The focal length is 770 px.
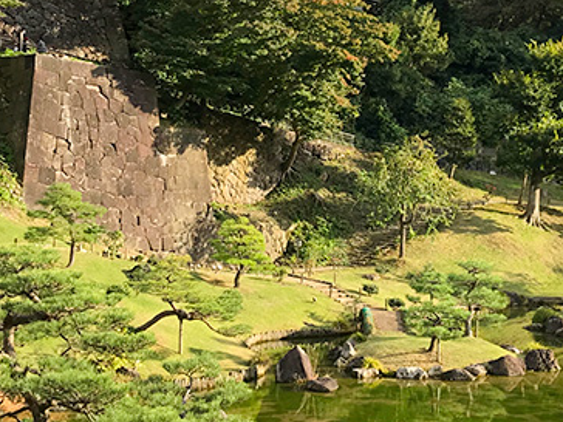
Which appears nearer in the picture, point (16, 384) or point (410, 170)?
point (16, 384)

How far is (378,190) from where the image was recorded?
35.8 meters

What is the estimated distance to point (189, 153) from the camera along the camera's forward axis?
34.2 metres

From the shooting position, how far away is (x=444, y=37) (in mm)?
46114

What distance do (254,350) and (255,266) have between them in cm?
450

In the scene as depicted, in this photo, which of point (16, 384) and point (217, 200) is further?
point (217, 200)

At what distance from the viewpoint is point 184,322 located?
80.3 ft

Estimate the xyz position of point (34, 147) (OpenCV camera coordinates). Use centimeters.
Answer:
(-895, -236, 2955)

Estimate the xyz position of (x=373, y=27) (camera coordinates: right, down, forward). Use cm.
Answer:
(430, -859, 3544)

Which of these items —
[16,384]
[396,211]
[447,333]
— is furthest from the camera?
[396,211]

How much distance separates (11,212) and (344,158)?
18.2m

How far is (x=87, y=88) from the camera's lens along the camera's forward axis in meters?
31.2

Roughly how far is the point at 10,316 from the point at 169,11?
78.4ft

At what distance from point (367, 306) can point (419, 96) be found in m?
19.2

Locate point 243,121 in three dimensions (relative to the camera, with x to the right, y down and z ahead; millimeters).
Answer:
(-1772, -4376, 37837)

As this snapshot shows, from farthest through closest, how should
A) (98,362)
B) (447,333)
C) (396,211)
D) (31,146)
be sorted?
1. (396,211)
2. (31,146)
3. (447,333)
4. (98,362)

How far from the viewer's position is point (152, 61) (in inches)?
1320

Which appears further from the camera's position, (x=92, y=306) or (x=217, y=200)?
(x=217, y=200)

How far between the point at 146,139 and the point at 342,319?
11311mm

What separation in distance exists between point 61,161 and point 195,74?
7071 millimetres

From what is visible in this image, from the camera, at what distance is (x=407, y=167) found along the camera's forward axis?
36023mm

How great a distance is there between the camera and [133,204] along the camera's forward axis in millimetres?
31903

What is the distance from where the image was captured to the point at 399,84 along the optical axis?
44.1 meters
